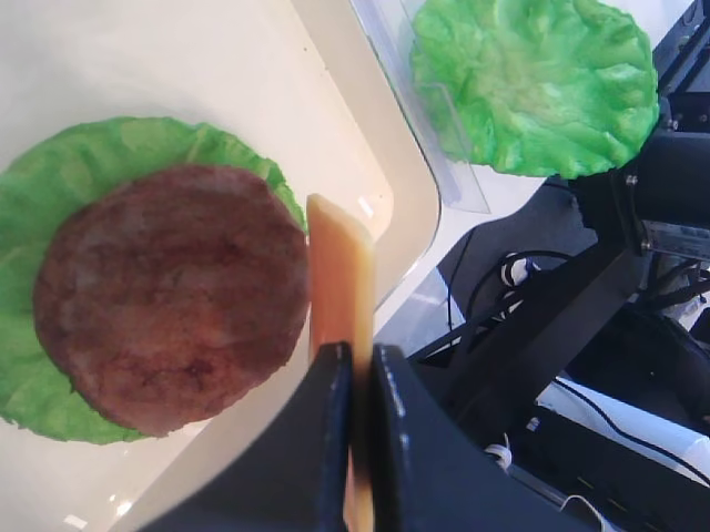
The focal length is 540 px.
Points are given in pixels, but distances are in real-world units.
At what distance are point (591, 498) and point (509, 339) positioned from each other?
5.88 inches

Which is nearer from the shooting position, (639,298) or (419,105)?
(419,105)

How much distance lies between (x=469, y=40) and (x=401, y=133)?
54 millimetres

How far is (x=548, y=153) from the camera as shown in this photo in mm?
282

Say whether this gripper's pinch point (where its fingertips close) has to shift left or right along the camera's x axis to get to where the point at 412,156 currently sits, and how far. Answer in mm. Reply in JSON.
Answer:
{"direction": "right", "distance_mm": 26}

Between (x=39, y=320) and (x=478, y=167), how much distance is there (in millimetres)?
237

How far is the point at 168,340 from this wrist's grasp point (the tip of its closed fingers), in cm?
8.4

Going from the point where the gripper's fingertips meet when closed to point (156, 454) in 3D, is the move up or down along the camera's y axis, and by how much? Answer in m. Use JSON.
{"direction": "down", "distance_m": 0.064}

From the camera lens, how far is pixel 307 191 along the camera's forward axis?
0.815 ft

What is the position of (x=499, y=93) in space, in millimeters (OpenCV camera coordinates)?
(70, -72, 267)

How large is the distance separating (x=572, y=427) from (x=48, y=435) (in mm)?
427

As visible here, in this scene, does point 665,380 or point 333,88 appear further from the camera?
point 665,380

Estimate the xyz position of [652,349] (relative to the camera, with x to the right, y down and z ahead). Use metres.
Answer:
(0.672, 0.245, 1.242)

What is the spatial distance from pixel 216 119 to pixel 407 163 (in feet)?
0.308

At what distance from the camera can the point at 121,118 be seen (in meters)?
0.173

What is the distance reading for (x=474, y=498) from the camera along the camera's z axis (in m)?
0.064

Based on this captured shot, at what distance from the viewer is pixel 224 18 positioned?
20.7cm

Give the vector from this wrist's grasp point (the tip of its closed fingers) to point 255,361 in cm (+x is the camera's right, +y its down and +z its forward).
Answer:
(-3.8, 1.6, 7.7)

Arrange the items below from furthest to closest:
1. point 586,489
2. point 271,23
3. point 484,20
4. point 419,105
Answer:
point 586,489, point 419,105, point 484,20, point 271,23

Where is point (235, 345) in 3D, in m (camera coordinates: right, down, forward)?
(-0.042, 0.037, 0.192)

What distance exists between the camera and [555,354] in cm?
46.2

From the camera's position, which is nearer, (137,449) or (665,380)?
(137,449)

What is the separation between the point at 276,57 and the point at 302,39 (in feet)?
0.047

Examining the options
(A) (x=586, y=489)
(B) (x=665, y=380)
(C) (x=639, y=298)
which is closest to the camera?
(A) (x=586, y=489)

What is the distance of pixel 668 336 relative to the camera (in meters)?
1.227

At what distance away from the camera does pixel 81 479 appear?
21.5 cm

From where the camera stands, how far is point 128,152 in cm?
17.5
